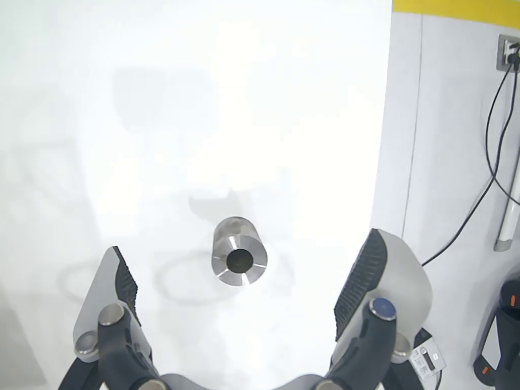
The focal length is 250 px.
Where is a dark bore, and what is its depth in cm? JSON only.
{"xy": [239, 259], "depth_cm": 16.1}
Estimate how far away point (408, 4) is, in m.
0.64
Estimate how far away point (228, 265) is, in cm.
15.7
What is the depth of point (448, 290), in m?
0.94
